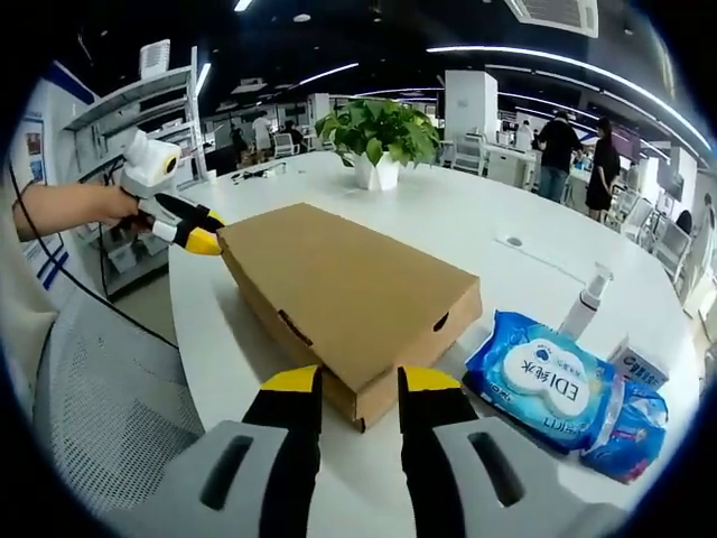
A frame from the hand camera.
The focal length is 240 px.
| the spot at pixel 198,328 → the spot at pixel 417,112 length (cm) | 74.1 |
| range the spot at pixel 527,188 to the spot at pixel 383,94 (cm) | 496.9 |
| sensor-to-spot at pixel 198,328 distance (cm) | 26.7 |
| less depth (the spot at pixel 429,306 vs the spot at pixel 417,112) | spot at pixel 429,306 |
| sensor-to-spot at pixel 383,94 distance (cm) | 531.6 |
